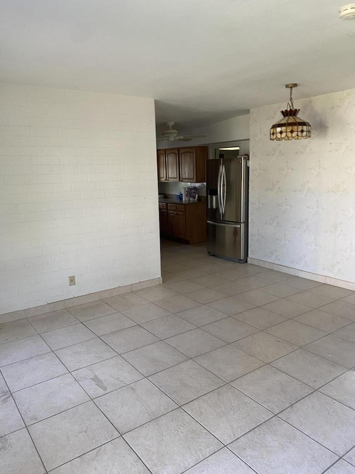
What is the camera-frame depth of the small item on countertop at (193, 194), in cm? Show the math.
Opposite edges: (192, 186), (192, 201)
Physical span across the line of sight: about 34.4 cm
Span in the image = 201 - 186 = 15 px
Focal length: about 350 px
Depth = focal length * physical span / span in the image = 350 * 34.4 / 15 = 802.7 cm
